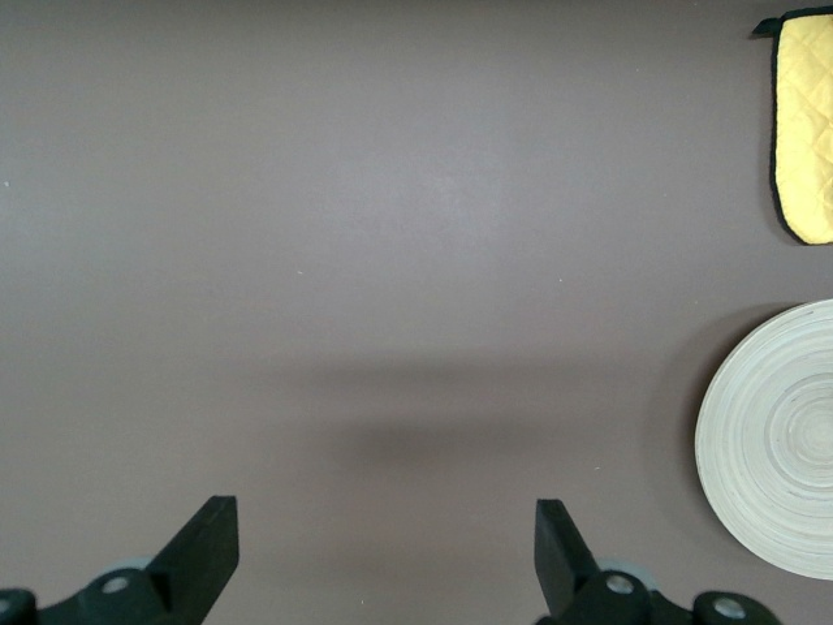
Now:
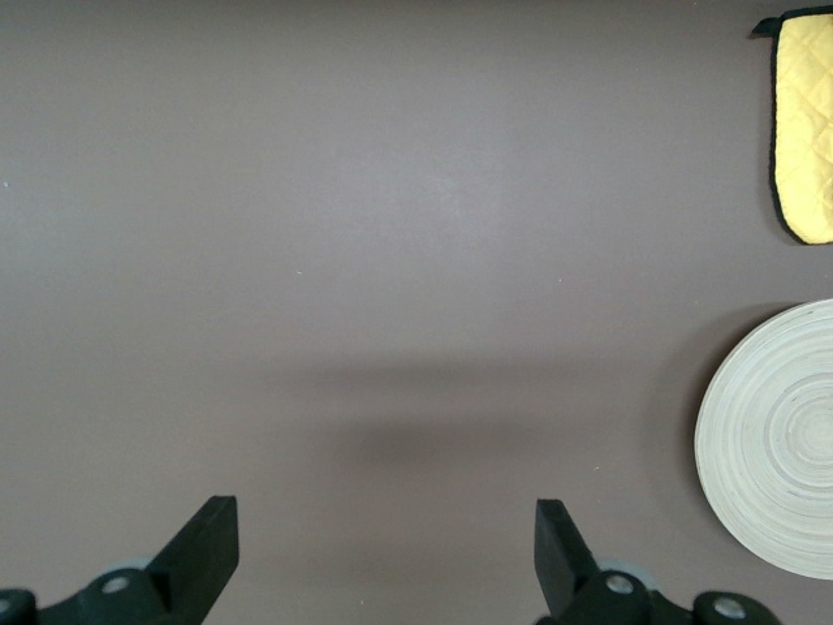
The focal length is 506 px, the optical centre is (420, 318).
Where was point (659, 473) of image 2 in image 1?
[659, 473]
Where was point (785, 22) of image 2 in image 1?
[786, 23]
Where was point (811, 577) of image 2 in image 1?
[811, 577]
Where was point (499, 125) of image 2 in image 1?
[499, 125]
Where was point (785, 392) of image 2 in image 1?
[785, 392]
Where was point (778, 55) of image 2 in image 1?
[779, 55]
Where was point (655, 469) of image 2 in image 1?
[655, 469]
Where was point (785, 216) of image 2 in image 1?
[786, 217]
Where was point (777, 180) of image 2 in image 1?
[778, 180]
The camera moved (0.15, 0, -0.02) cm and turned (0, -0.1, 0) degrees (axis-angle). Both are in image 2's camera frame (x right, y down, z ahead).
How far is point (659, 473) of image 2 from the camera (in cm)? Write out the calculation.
Same point in image 1: (659, 473)
Lens distortion: small
Corrected for the turn = (659, 473) rotated by (0, 0.1, 0) degrees = (660, 473)
Shift in x = 660 − 659 = 1 px, too small to triangulate
Depth by eye ≈ 55.6 cm
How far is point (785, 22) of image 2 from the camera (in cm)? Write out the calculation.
Same point in image 1: (786, 23)
Lens distortion: small
Corrected for the turn = (786, 23) rotated by (0, 0.1, 0) degrees = (787, 23)
Shift in x = 787 − 785 = 2 px, too small to triangulate
Depth by eye ≈ 49.1 cm
